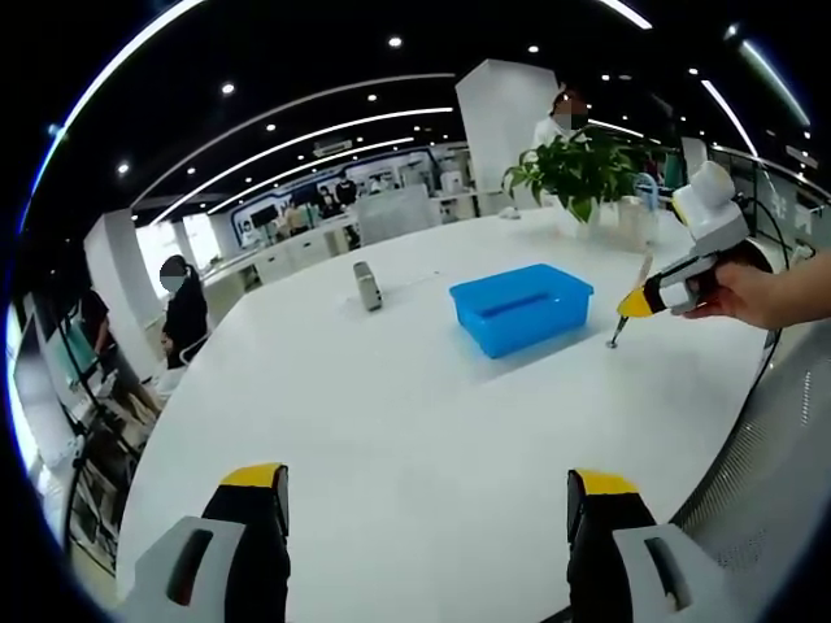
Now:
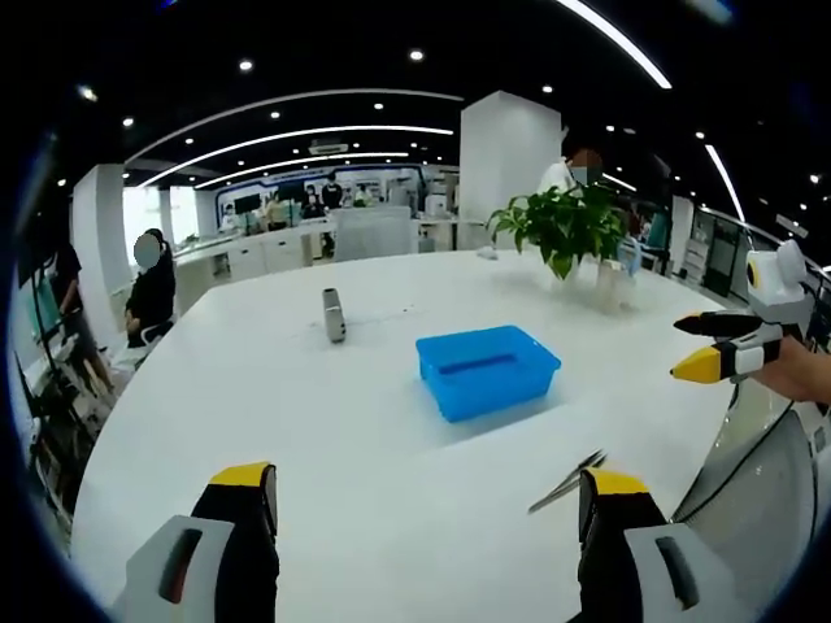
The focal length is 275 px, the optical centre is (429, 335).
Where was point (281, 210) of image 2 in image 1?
[299, 216]
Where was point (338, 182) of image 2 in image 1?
[350, 178]
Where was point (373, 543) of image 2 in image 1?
[424, 483]
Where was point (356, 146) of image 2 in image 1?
[360, 140]
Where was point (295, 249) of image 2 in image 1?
[321, 248]
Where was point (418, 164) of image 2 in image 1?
[426, 146]
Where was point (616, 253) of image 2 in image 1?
[632, 190]
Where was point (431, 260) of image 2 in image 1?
[455, 228]
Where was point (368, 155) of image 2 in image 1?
[374, 146]
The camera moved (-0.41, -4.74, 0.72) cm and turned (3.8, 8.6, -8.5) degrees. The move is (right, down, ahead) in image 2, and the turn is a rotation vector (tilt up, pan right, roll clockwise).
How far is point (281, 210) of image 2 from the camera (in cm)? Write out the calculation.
Same point in image 1: (299, 216)
Lens distortion: too large to triangulate
Depth ≈ 418.5 cm
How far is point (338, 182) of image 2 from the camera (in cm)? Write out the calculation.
Same point in image 1: (350, 178)
Lens distortion: too large to triangulate
Depth ≈ 444.5 cm
